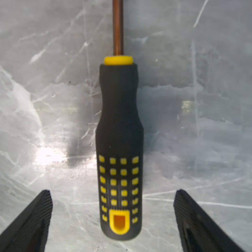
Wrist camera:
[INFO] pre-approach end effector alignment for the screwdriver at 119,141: Right: 0 mm, up: 43 mm.
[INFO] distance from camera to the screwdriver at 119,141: 73 mm.
